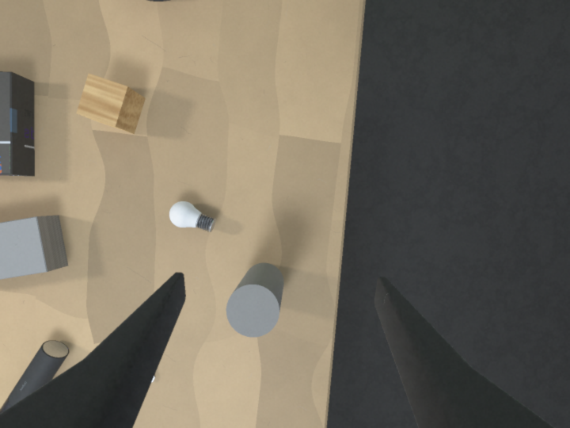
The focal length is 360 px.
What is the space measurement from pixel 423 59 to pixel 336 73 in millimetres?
851

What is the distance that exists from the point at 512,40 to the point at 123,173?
111.6cm

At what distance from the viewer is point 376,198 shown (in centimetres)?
101.0

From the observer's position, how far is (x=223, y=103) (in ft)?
0.928

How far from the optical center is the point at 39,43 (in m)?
0.286

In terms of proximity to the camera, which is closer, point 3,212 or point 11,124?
point 11,124

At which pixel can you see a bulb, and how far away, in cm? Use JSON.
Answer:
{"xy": [190, 217], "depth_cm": 27.0}

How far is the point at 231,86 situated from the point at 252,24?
51 millimetres

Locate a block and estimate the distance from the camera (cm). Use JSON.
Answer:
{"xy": [111, 104], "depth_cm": 25.6}

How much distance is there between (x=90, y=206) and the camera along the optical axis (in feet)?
0.953

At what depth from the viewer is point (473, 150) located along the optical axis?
99.5 cm

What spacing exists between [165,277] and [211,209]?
0.220 ft

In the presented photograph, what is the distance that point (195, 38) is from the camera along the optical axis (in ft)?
0.924

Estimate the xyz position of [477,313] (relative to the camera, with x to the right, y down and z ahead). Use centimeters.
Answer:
(54.9, 28.3, 101.4)

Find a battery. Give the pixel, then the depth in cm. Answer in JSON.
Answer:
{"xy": [38, 371], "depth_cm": 27.6}

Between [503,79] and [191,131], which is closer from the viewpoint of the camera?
[191,131]

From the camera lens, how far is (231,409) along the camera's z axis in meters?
0.294

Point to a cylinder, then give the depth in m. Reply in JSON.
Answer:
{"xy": [256, 301], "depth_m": 0.215}

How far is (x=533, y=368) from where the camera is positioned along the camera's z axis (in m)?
1.016

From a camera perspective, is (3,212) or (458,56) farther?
(458,56)

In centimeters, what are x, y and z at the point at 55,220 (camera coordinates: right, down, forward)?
(-18.4, 0.5, 28.6)
